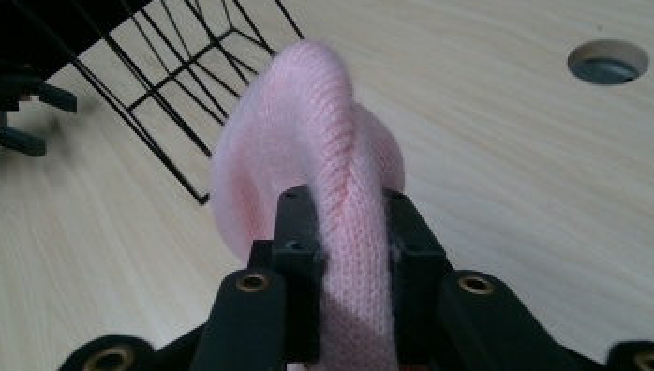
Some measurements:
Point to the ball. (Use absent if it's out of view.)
absent
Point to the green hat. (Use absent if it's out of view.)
absent
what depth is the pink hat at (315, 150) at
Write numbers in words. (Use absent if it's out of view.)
ninety-two millimetres
